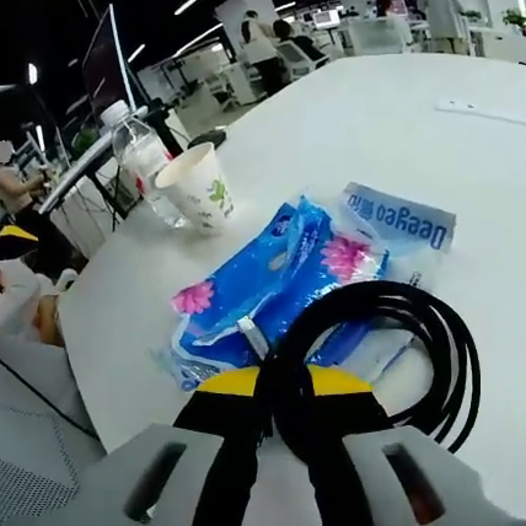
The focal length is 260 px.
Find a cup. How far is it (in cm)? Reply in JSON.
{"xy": [192, 181], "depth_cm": 22.2}
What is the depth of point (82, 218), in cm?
129.3
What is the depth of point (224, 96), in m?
3.67
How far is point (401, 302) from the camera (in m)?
0.13
